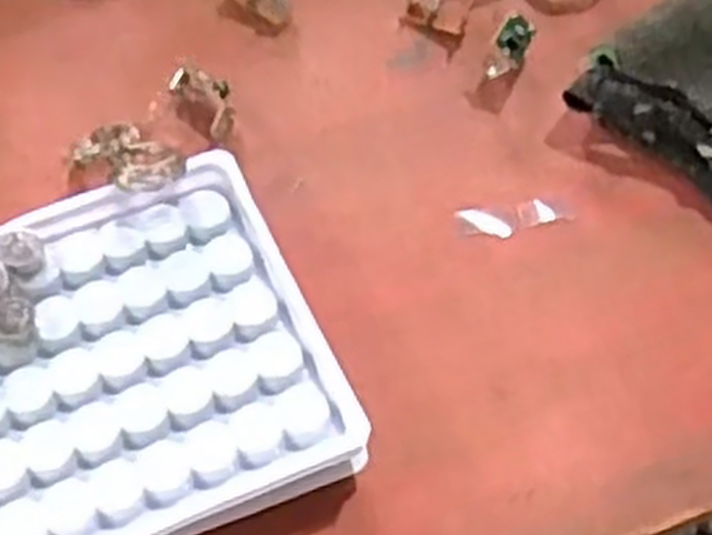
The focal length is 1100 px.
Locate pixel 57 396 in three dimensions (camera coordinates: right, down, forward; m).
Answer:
(-0.072, 0.031, 0.259)

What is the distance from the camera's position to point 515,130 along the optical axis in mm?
325

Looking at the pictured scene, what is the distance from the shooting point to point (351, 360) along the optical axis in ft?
0.931

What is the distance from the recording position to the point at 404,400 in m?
0.280

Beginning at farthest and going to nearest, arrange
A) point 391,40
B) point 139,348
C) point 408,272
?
point 391,40 > point 408,272 > point 139,348

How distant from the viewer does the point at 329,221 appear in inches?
12.04

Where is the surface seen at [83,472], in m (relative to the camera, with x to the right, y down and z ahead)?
(-0.064, 0.048, 0.251)

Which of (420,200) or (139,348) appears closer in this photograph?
(139,348)

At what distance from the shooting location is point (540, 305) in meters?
0.298

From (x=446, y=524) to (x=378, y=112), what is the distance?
0.411ft

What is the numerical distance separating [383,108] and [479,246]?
54 millimetres

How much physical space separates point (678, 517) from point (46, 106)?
20.9 cm

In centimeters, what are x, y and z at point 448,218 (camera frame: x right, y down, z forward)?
(2.5, -1.3, 30.9)

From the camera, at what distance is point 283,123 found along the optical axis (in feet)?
1.057

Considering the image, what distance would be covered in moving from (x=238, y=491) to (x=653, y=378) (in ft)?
0.371

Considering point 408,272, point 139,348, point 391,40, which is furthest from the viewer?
point 391,40

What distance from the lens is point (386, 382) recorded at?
0.281 metres

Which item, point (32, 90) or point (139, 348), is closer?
point (139, 348)

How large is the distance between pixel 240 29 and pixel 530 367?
0.450ft

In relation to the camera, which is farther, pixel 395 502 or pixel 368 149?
pixel 368 149

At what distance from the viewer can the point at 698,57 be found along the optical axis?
32.9cm

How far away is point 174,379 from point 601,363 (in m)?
0.112

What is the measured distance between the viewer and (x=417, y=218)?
30.8cm
